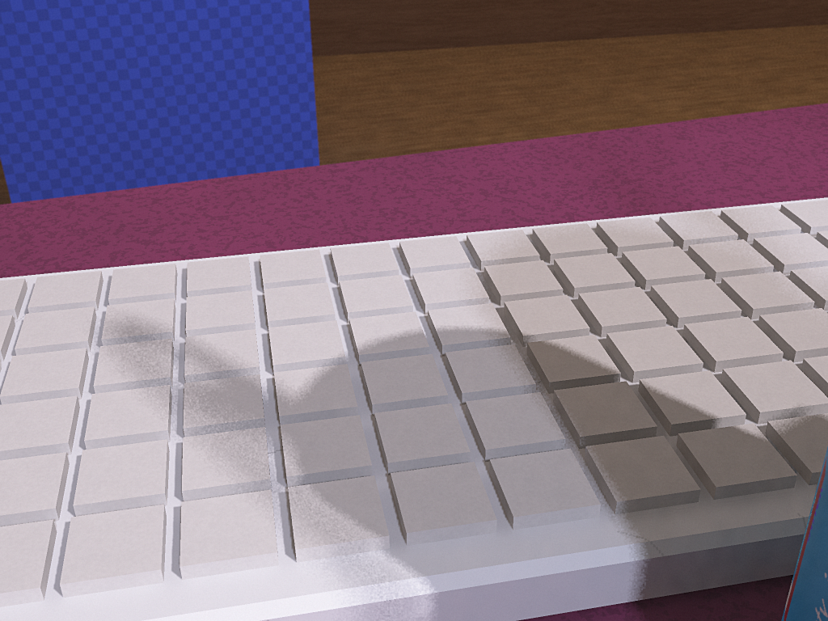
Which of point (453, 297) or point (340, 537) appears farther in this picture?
point (453, 297)

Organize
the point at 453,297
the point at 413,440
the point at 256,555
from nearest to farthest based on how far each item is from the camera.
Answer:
the point at 256,555, the point at 413,440, the point at 453,297

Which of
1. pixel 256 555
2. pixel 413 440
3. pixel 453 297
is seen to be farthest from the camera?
pixel 453 297

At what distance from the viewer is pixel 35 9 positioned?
5.893 feet

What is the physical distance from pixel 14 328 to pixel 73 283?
0.020m

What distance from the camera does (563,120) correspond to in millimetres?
2711

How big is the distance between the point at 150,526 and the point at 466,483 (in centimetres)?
5.6

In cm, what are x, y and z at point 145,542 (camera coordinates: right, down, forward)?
(-4.6, 3.9, 16.0)

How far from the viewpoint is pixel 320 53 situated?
332.8 centimetres

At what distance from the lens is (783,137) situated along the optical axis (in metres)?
0.372

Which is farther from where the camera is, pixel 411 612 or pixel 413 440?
pixel 413 440

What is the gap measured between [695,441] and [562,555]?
3.9 cm

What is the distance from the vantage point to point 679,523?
167 mm

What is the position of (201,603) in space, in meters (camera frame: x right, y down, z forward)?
(-0.034, 0.047, 0.152)

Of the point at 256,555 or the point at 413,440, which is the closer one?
the point at 256,555

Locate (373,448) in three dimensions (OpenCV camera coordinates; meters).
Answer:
(-0.008, 0.027, 0.186)

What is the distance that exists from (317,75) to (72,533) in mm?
3089

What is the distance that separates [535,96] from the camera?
2.908m

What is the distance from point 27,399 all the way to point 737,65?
3298 mm

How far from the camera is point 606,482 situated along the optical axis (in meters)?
0.172

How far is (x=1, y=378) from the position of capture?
0.685ft

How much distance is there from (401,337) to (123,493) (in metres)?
0.072

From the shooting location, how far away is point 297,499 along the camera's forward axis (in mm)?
169
